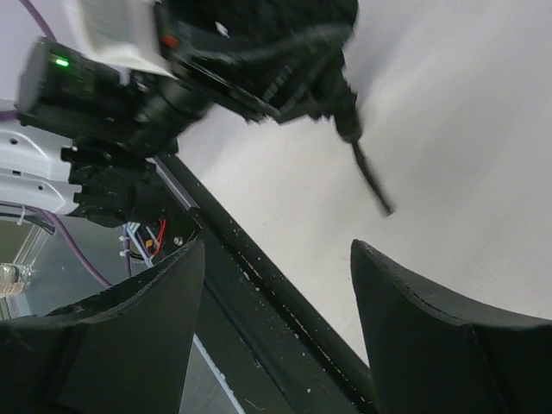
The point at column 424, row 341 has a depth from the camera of 73 millimetres.
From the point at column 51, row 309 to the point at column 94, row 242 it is 192 millimetres.
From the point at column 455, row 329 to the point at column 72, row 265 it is 782 millimetres.
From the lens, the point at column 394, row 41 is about 394 millimetres away.
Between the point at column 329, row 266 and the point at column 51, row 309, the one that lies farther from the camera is the point at column 51, row 309.
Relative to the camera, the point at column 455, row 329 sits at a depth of 60 millimetres.
